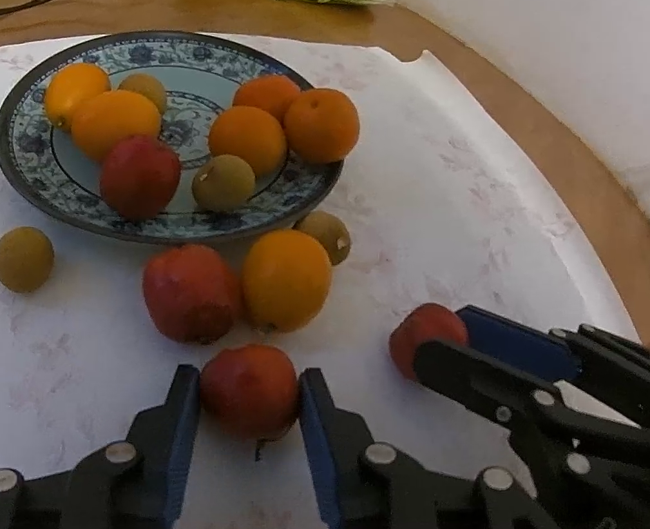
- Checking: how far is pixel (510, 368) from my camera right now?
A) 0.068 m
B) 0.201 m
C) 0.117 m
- C
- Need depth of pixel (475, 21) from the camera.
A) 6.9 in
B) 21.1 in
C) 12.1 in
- B
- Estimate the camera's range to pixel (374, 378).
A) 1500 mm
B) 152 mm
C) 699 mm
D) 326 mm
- B
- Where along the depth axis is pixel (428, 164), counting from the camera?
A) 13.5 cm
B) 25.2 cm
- B
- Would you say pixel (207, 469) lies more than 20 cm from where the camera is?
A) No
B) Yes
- A
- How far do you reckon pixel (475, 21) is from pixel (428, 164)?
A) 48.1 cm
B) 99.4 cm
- A
